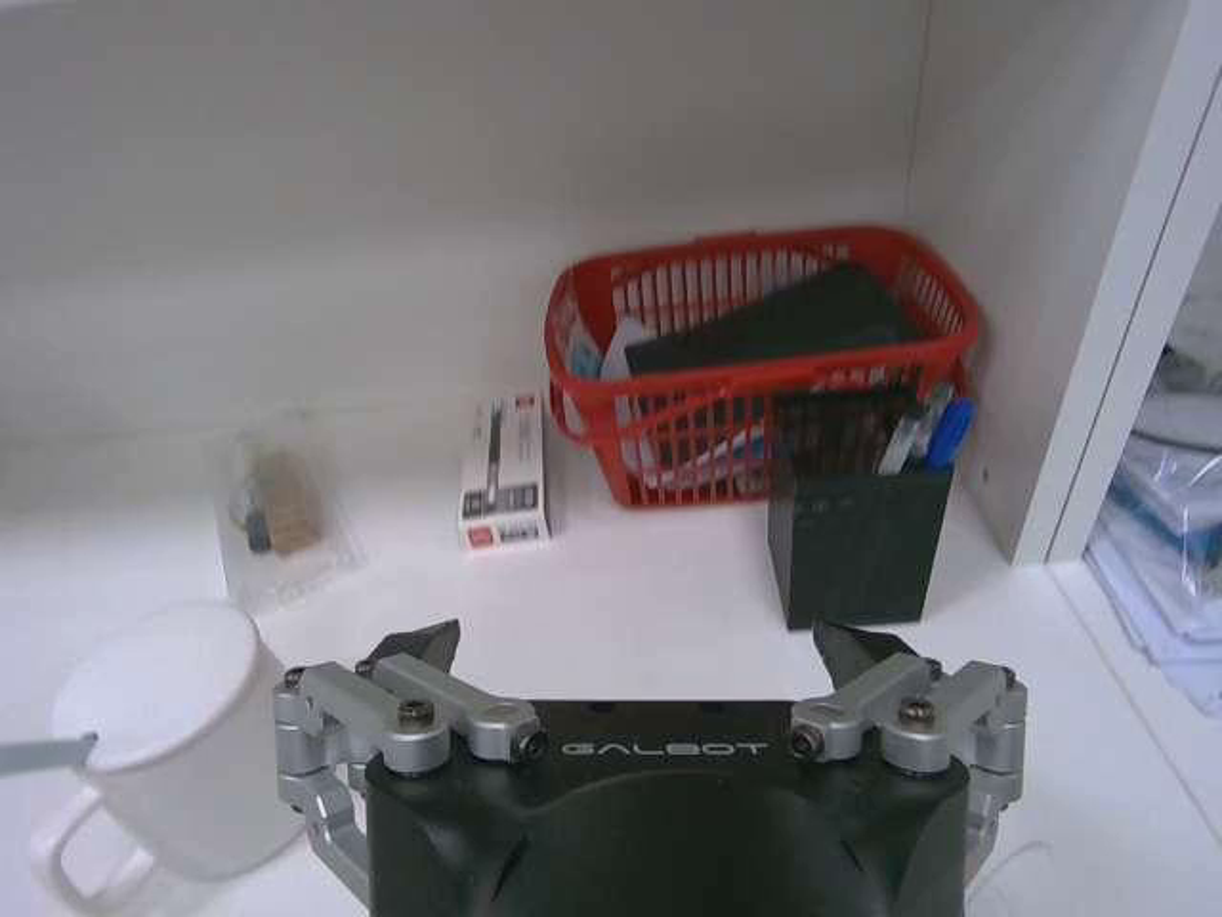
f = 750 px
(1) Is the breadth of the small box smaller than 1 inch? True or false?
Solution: False.
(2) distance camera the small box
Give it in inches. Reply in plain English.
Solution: The distance between the camera and the small box comes out to 20 inches.
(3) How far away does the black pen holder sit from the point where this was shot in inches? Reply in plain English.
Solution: The camera sees the black pen holder at a depth of 14 inches.
